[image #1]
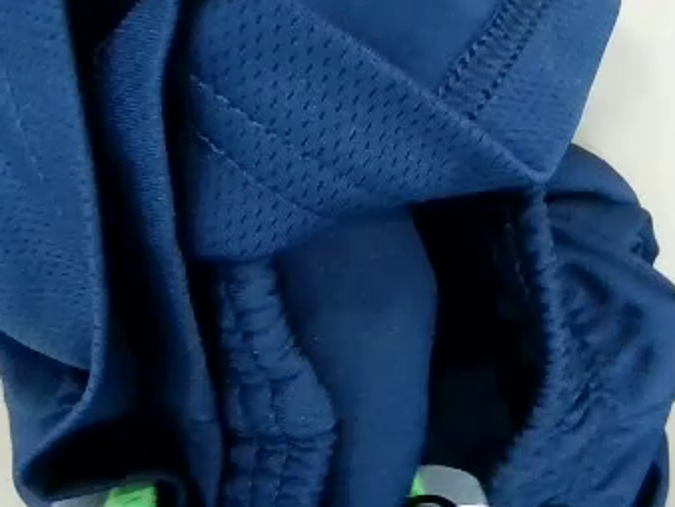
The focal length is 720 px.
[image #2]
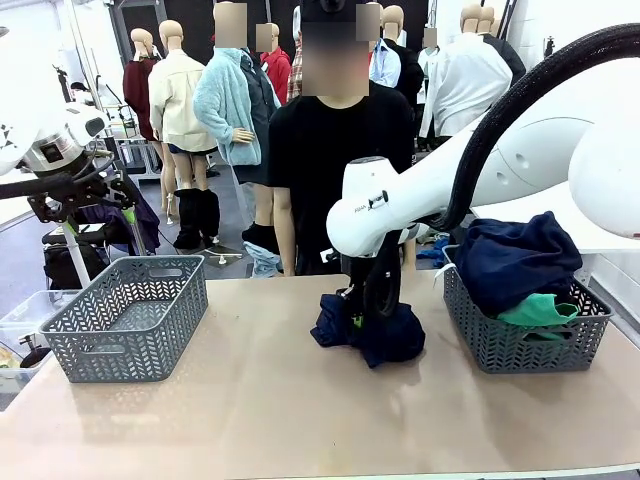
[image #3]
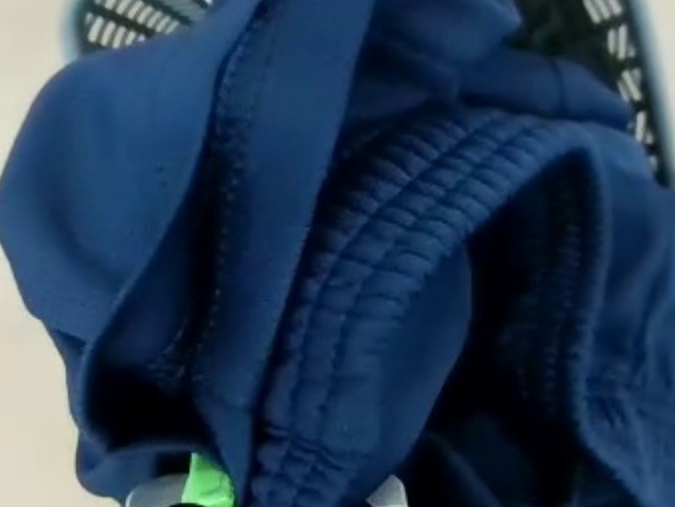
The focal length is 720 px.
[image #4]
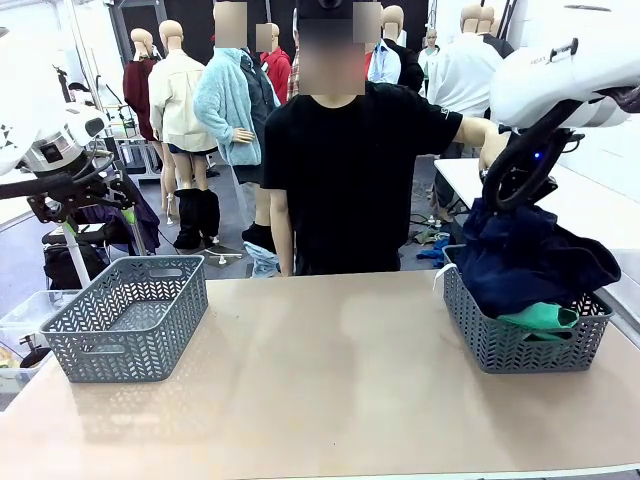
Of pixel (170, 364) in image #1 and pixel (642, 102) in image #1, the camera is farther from pixel (642, 102) in image #1.
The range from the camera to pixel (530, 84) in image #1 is 11 cm.
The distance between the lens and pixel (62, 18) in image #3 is 38 cm.
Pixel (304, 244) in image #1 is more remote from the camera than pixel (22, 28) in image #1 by 2 cm.
